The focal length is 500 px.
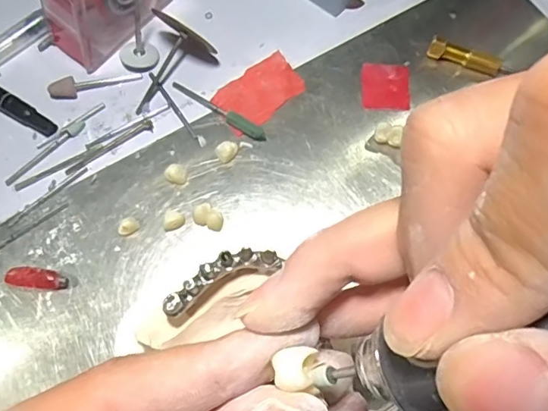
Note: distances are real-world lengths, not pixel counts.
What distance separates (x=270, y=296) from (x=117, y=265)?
4.84 inches

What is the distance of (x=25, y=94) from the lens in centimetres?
24.1

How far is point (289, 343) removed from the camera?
4.57 inches

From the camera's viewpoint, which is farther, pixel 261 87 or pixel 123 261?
pixel 261 87

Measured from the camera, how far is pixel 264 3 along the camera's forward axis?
0.265 metres

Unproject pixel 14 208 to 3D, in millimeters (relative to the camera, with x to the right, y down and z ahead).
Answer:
(-119, 1, 224)

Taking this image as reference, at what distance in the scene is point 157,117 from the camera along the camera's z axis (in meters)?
0.242

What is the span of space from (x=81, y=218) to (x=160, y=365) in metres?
0.131

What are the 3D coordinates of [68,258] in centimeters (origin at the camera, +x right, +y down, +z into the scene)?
(-9.0, 2.3, 21.6)

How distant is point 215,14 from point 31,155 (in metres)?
0.117

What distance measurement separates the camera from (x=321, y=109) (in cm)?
24.3

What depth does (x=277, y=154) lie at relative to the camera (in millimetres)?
235

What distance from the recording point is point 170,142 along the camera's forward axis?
0.776 feet

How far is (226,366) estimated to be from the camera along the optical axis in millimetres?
112

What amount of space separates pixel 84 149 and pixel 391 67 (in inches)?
6.03

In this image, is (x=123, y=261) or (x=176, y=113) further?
(x=176, y=113)

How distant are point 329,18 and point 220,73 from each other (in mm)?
64

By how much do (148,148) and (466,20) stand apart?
171 millimetres

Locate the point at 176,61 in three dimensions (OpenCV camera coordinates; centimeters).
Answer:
(-4.9, -7.2, 25.1)

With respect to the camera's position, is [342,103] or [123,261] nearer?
[123,261]

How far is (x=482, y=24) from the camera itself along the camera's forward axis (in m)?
0.261
